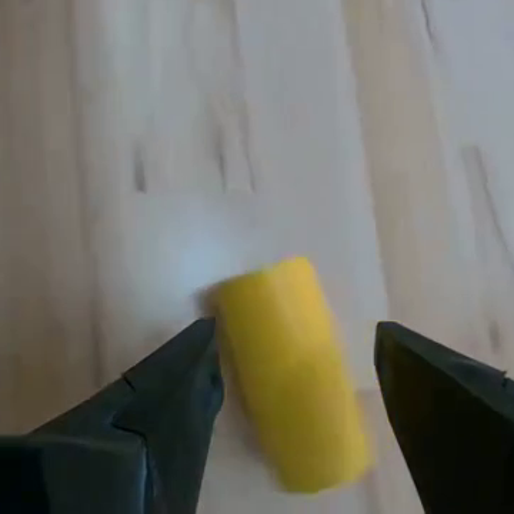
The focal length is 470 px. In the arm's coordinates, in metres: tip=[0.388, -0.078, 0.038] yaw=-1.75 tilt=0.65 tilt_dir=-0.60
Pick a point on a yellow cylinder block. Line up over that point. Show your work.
Yellow cylinder block: at (293, 374)
Spot straight below the gripper: (269, 343)
Gap right in the picture ~ 0.007 m
Gap up in the picture ~ -0.009 m
Picture right, in the arm's axes = (cos(yaw), sin(yaw)) = (cos(-1.75), sin(-1.75)) = (-0.178, -0.984)
Picture up, in the arm's axes = (-sin(yaw), cos(yaw)) = (0.984, -0.178)
Move = gap right * picture right + gap up * picture up = 0.007 * (-0.178, -0.984) + (-0.009) * (0.984, -0.178) = (-0.010, -0.005) m
Target = tip + move = (0.388, -0.078) + (-0.010, -0.005) = (0.378, -0.083) m
Distance to move = sqrt((-0.010)**2 + (-0.005)**2) = 0.011 m
Already lined up (within 0.02 m)? 0.011 < 0.02, so yes
